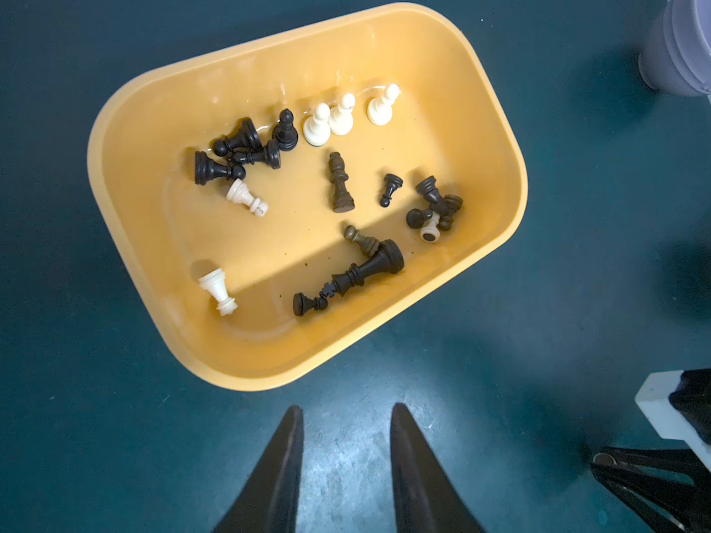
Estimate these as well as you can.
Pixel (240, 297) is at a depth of 204 millimetres.
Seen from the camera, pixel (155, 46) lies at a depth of 204 millimetres.
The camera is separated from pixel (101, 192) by 134 millimetres.
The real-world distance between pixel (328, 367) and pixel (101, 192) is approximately 166 millimetres.
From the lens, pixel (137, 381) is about 185 millimetres away.
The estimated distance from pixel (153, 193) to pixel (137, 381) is 112 millimetres.
